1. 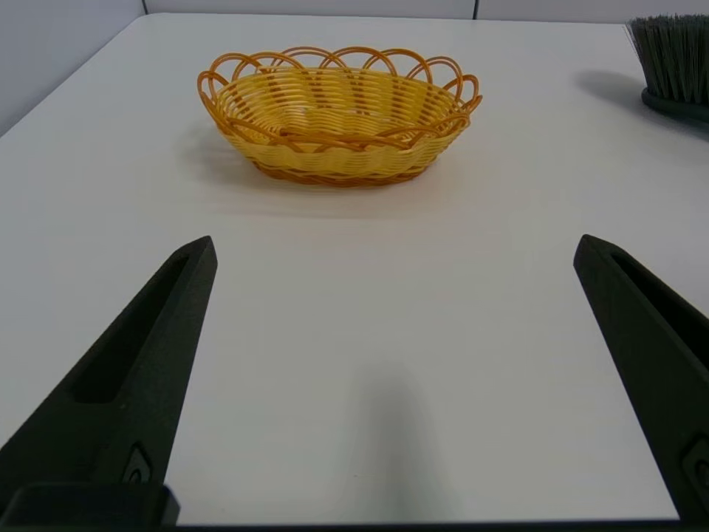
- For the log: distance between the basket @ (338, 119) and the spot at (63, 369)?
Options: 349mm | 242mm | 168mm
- 242mm
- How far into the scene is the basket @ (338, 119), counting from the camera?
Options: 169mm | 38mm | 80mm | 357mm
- 357mm
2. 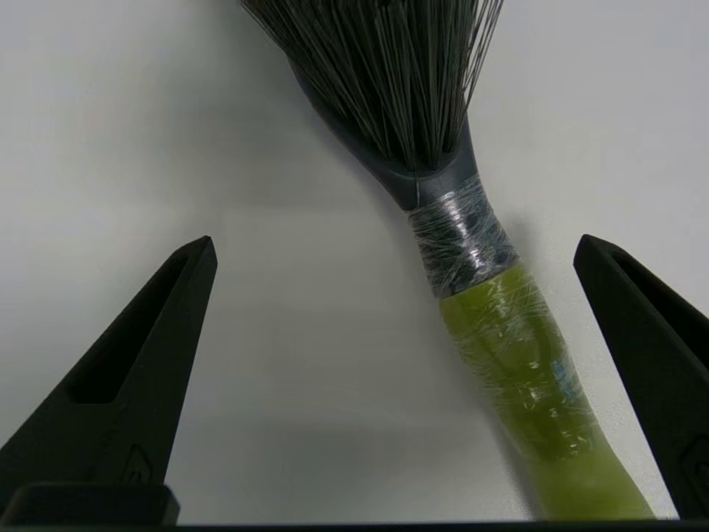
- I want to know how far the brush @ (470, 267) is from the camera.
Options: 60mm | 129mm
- 129mm
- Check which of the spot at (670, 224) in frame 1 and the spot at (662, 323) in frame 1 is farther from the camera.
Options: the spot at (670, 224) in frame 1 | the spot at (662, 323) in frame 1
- the spot at (670, 224) in frame 1
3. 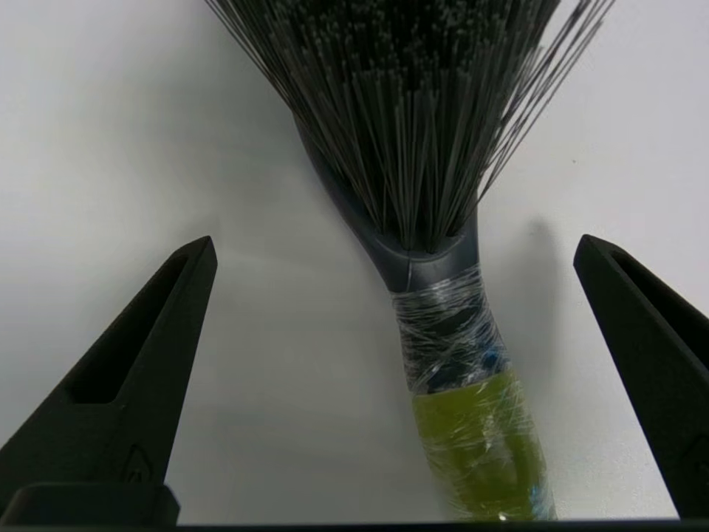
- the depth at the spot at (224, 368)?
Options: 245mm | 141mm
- 141mm
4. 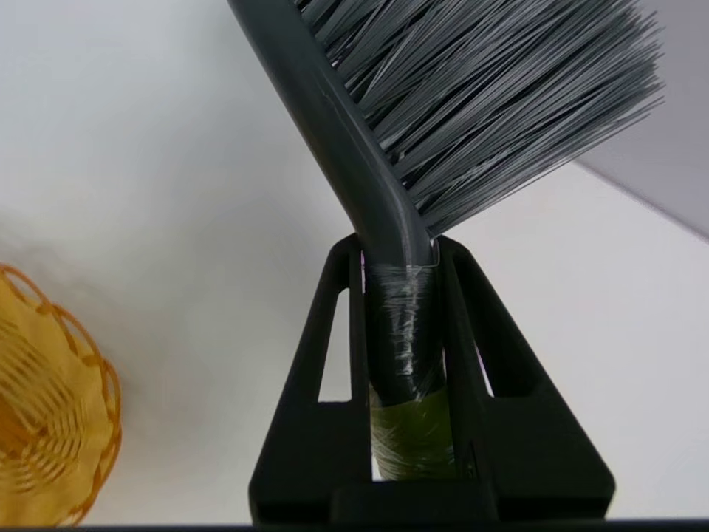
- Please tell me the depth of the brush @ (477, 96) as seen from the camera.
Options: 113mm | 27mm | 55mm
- 113mm
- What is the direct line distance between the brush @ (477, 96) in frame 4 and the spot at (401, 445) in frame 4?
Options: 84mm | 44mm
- 84mm
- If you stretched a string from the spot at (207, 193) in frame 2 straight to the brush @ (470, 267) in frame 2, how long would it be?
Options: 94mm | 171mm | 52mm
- 94mm
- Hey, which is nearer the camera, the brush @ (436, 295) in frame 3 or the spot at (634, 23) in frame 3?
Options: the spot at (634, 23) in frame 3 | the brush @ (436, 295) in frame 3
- the brush @ (436, 295) in frame 3
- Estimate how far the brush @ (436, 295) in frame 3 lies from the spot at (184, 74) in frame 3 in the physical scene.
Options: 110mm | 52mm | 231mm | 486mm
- 110mm
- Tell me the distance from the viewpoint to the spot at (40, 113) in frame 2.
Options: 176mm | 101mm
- 176mm
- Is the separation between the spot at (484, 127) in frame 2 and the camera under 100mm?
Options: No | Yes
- No
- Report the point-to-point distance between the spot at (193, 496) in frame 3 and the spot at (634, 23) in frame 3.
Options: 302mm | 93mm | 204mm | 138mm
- 204mm
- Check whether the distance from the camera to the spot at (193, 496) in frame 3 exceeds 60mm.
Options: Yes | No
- Yes
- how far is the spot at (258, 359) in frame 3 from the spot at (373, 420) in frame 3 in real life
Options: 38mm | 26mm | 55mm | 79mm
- 38mm
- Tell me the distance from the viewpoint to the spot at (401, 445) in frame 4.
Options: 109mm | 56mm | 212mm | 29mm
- 109mm
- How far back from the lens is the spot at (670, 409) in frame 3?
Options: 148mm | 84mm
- 84mm
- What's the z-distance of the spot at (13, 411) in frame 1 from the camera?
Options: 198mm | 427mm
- 198mm
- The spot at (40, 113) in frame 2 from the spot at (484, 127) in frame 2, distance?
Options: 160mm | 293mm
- 160mm
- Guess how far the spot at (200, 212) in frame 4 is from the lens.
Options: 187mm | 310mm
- 310mm
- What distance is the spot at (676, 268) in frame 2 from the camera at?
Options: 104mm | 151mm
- 151mm
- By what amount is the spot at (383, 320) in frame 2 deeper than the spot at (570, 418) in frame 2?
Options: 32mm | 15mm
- 32mm
